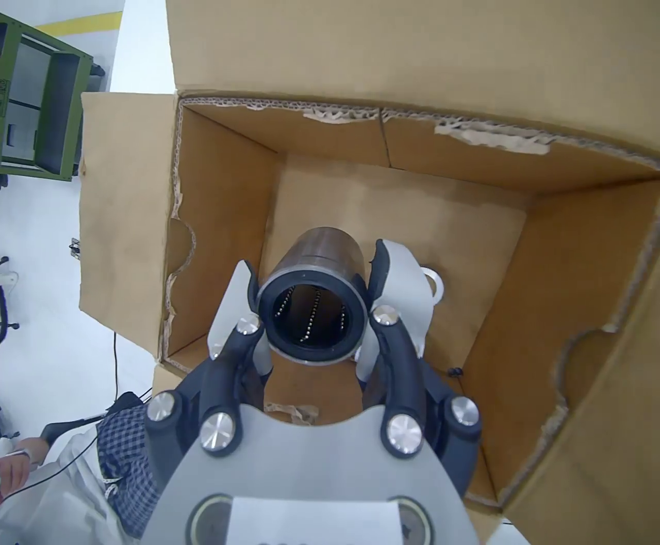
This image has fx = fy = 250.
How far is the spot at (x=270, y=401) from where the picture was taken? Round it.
About 20 centimetres from the camera.
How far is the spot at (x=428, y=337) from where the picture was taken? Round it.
About 29 centimetres from the camera.
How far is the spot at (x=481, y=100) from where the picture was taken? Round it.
About 11 centimetres from the camera.
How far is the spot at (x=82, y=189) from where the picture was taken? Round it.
About 22 centimetres from the camera.
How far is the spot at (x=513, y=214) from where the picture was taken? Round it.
About 24 centimetres from the camera.
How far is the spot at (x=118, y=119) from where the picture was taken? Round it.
About 19 centimetres from the camera.
